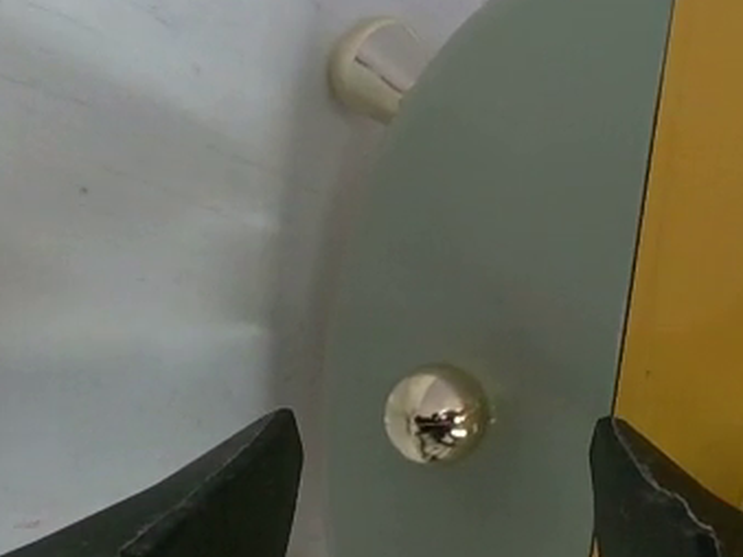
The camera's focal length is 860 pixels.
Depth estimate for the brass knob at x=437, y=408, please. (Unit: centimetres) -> The brass knob at x=437, y=408 sits about 18.2 centimetres away.
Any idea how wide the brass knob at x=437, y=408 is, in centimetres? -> Best guess: 2.2 centimetres.
